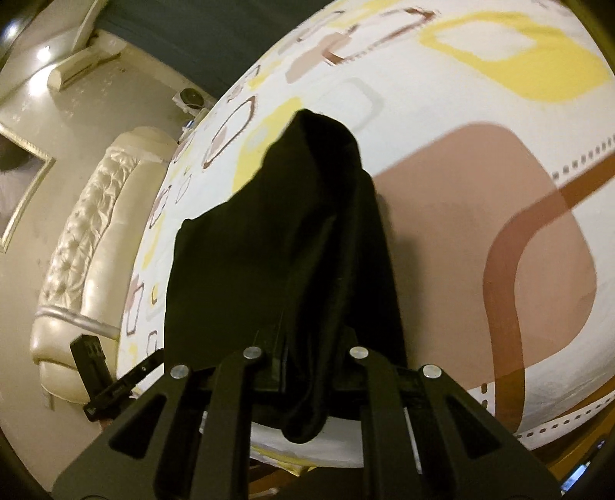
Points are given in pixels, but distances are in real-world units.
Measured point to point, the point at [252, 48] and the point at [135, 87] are 137.0 centimeters apart.
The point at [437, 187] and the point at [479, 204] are 3.4 centimeters apart.
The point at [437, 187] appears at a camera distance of 14.6 centimeters.
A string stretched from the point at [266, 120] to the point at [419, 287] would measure 43.2 centimeters.
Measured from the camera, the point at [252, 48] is 185.1 centimeters away.
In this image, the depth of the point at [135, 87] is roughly 159.7 centimeters.
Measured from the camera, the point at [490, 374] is 8.3 centimeters away.
